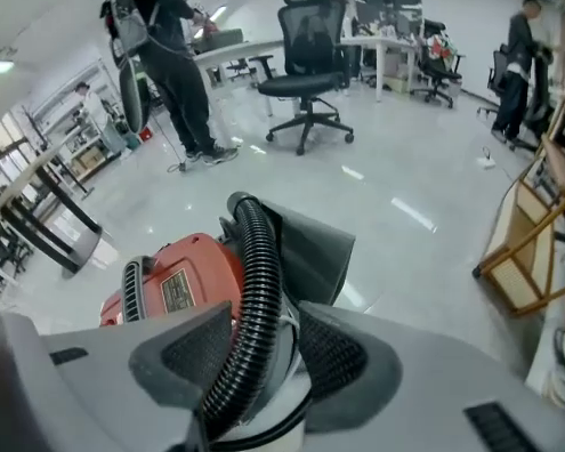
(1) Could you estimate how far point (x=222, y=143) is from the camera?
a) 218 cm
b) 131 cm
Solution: b)
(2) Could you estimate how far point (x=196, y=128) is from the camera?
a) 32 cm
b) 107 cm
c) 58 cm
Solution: b)
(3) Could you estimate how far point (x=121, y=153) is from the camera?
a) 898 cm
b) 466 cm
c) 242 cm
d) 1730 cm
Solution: c)
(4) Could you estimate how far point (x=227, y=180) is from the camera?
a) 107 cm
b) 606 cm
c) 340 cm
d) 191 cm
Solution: a)
